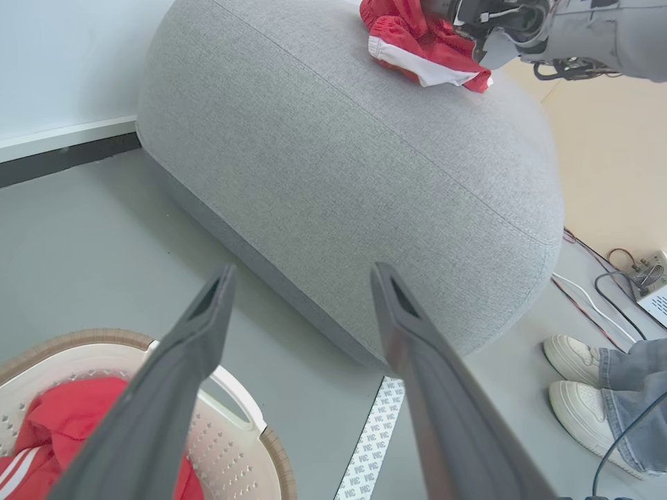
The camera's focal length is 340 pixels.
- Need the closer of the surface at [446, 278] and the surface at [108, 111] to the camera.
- The surface at [446, 278]
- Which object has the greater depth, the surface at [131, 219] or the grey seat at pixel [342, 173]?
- The surface at [131, 219]
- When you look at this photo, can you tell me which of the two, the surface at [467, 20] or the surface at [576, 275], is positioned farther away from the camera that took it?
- The surface at [576, 275]
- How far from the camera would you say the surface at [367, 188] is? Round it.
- 36 centimeters
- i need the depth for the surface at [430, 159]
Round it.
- 36 centimeters
